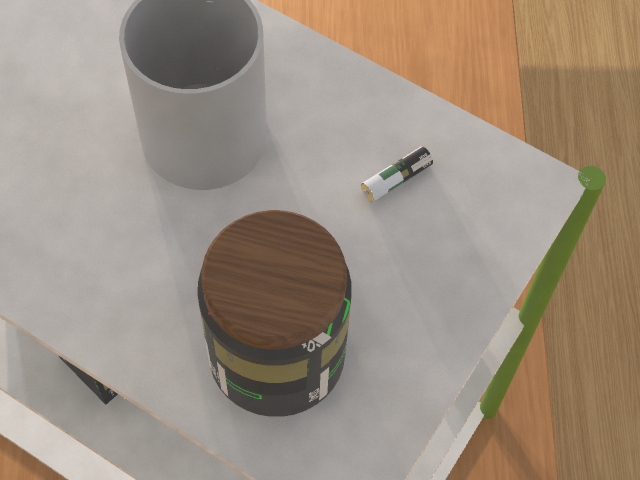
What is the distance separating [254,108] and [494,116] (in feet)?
2.283

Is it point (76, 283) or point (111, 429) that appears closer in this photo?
point (76, 283)

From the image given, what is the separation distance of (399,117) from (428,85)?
0.601 meters

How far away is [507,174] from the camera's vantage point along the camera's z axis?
0.784m

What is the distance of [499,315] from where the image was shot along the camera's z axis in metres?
0.737

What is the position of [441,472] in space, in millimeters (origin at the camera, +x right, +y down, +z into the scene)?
(121, 232, 1166)

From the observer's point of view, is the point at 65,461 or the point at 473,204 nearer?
the point at 473,204

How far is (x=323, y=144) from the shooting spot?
0.792 metres

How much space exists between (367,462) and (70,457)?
1.824 feet

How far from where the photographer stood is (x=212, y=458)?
92.9 centimetres

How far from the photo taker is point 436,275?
0.749 metres

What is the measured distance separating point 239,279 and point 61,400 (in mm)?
390

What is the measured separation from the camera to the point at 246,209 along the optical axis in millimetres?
768

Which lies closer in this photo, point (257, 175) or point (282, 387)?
point (282, 387)

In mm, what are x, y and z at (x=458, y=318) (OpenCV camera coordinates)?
(87, 49, 735)

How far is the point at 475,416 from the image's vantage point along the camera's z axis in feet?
3.916

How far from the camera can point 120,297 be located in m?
0.737
